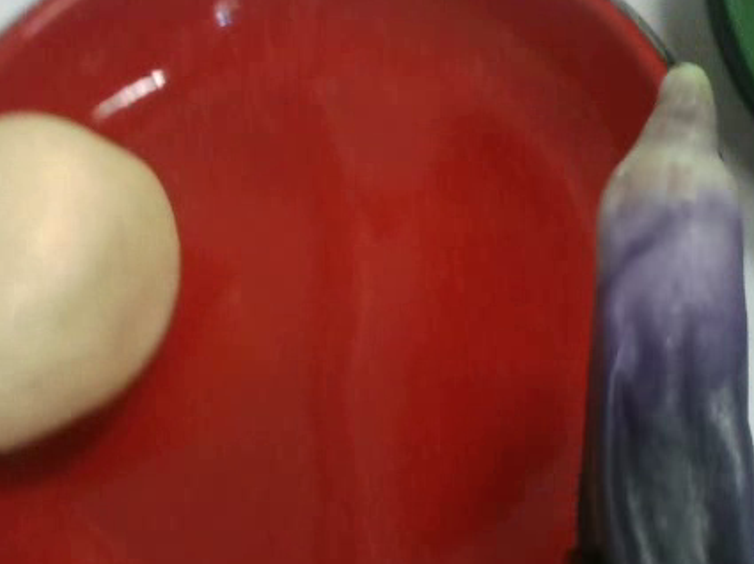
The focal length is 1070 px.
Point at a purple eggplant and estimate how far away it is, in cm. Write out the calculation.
Location: (671, 506)
Edges: (588, 427), (746, 417)
Size in the image = √((746 - 588)² + (427 - 417)²) = 158 px
Actual size ≈ 2.5 cm
Distance from the camera = focal length · actual size / size in the image = 1070 · 2.5 / 158 = 16.9 cm
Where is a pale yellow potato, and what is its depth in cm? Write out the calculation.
Location: (54, 231)
Edges: (54, 117), (54, 431)
Size in the image = 431 - 117 = 314 px
Actual size ≈ 8.7 cm
Distance from the camera = focal length · actual size / size in the image = 1070 · 8.7 / 314 = 29.6 cm
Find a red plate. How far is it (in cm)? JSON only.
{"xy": [329, 488], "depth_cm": 30.5}
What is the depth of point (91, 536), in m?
0.306
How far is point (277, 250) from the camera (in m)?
0.324
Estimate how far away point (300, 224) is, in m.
0.325
